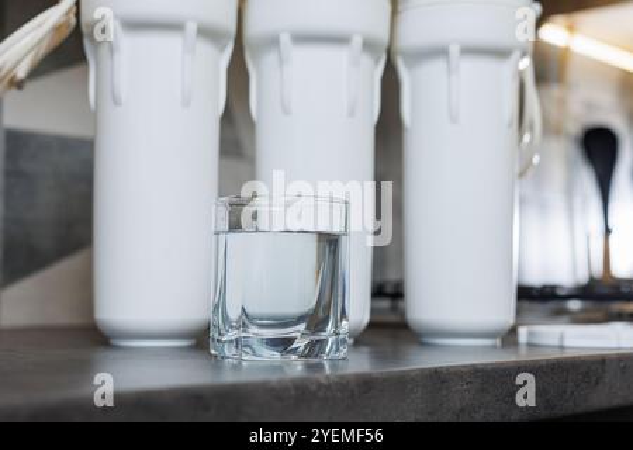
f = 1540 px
Edge to edge, the drinking glass spans 7 centimetres.
Measured point to point, the thick glass base at (280,348) and the drinking glass at (282,279) are 4 centimetres apart.
